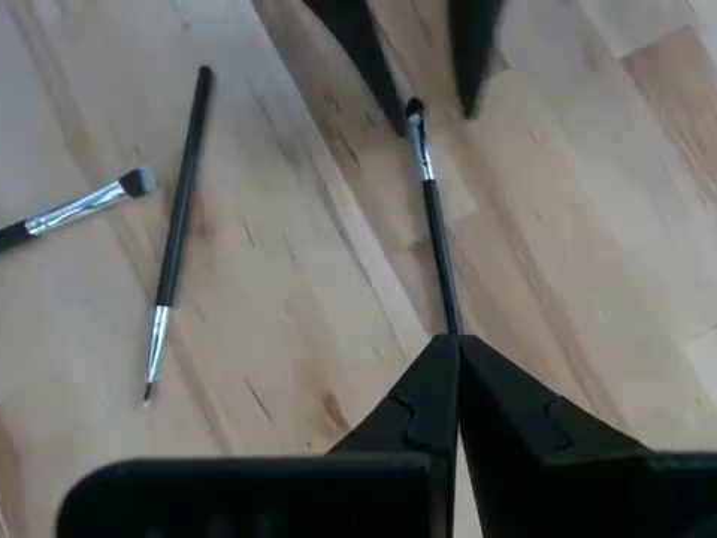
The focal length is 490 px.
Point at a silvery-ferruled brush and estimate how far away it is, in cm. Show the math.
Location: (203, 84)
Endpoints: (146, 401), (207, 68)
Size in pixels = √((207 − 146)² + (401 − 68)²) = 339 px
Real size ≈ 14.2 cm
Distance = focal length × real size ÷ size in pixels = 490 × 14.2 ÷ 339 = 20.5 cm
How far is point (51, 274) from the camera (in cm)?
19.8
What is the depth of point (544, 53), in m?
0.214
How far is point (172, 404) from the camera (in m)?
0.190
